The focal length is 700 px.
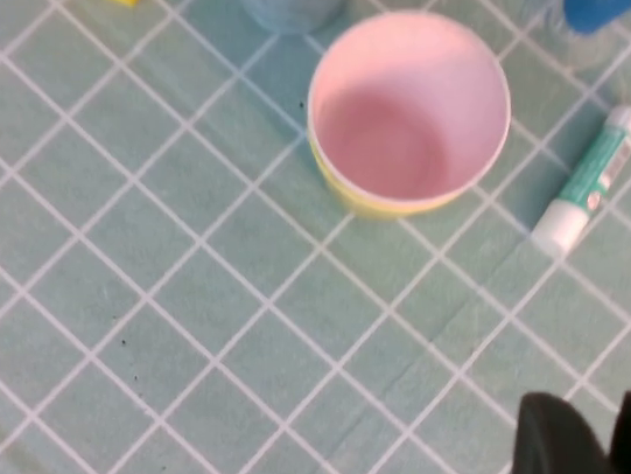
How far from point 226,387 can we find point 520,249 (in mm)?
179

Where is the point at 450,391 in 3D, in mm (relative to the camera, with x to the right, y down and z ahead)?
(73, 84, 382)

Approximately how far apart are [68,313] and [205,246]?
8.2cm

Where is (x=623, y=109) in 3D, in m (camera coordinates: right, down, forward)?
(0.168, -0.070, 0.393)

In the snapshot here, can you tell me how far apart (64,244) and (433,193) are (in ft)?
0.658

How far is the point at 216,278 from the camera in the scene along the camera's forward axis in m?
0.385

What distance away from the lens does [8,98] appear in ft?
1.291

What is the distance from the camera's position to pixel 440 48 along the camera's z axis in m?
0.329

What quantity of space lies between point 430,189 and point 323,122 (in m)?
0.068

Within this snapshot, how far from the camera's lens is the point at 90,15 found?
0.401 meters

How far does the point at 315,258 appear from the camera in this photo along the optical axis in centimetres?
38.9

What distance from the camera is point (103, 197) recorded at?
38.9 cm

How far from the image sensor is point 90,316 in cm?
37.9

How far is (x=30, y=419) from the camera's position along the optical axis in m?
0.372

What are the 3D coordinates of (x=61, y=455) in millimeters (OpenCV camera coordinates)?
(-134, 116, 370)

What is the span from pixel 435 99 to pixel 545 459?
0.285 m

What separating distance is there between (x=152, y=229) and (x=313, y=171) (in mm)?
95

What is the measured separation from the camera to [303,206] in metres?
0.393
